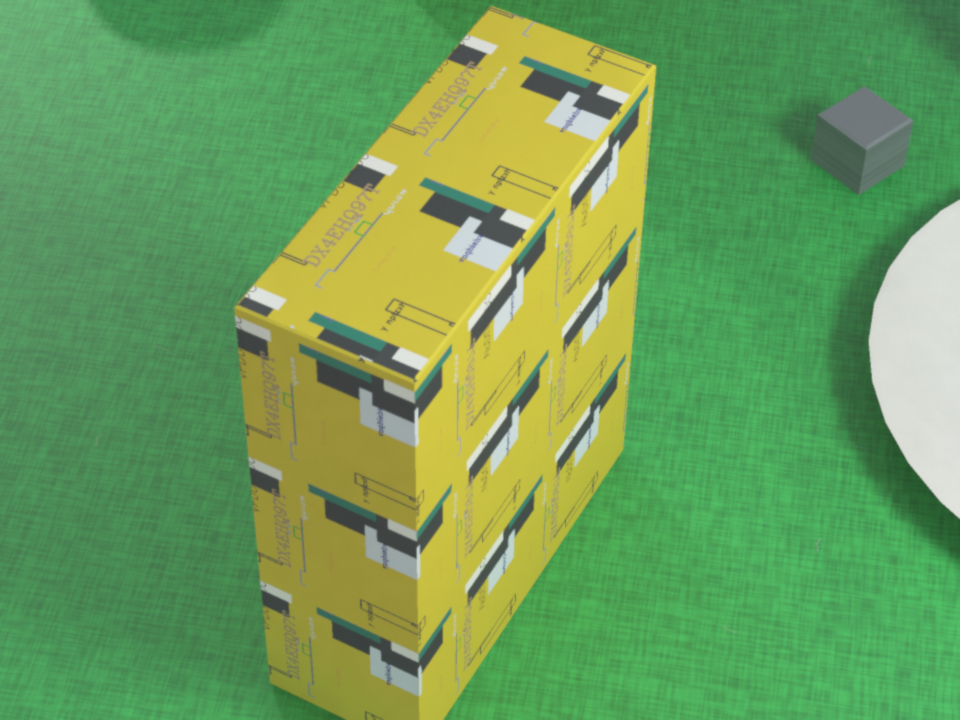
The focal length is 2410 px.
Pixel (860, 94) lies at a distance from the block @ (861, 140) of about 2.9 centimetres.
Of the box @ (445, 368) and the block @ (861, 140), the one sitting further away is the block.
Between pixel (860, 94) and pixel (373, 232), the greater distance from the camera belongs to pixel (860, 94).
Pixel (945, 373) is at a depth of 96.0 centimetres.
